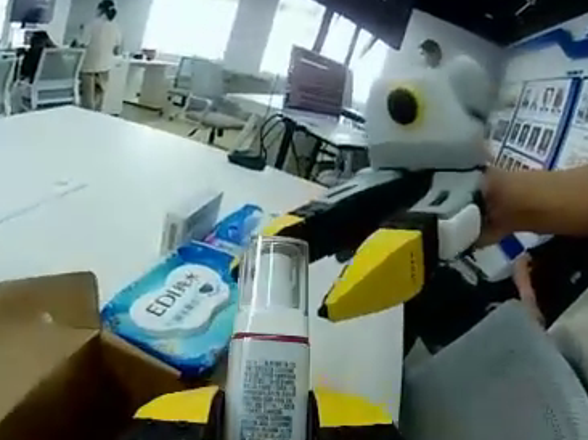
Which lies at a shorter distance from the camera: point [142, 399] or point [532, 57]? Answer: Point [142, 399] is closer to the camera.
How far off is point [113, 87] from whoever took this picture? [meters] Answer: Estimated at 3.34 metres.
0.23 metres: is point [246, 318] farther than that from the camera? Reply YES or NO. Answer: NO
